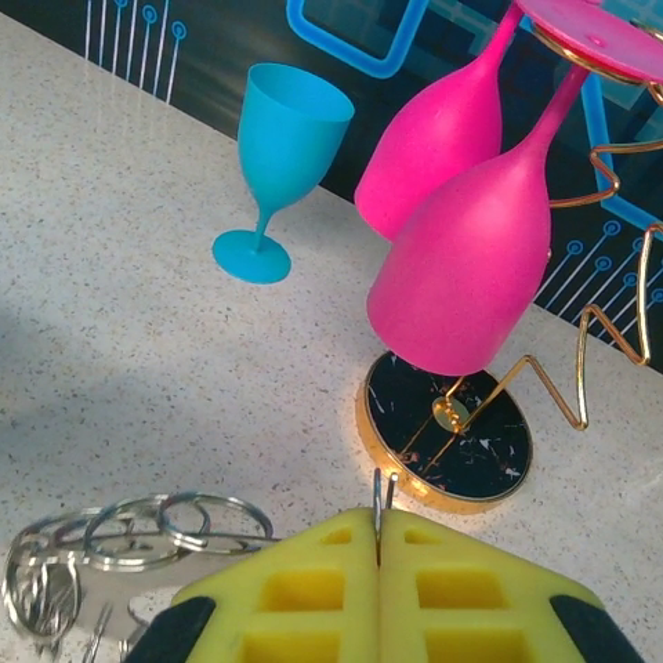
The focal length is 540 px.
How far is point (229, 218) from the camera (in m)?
0.541
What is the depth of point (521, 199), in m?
0.241
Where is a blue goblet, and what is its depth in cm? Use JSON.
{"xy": [294, 113], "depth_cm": 37.4}
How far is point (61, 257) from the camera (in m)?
0.428
